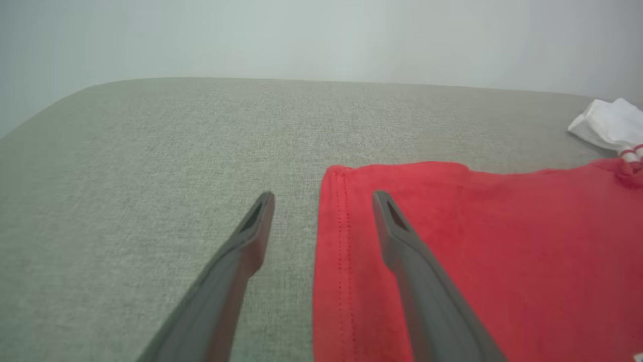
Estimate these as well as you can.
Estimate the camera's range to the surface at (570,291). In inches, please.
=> 5in
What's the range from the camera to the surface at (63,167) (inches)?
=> 7in
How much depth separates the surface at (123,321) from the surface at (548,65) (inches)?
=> 14in
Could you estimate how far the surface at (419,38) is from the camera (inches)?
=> 17in
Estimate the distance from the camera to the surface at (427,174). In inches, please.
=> 7in
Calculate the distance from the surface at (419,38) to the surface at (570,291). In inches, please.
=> 18in
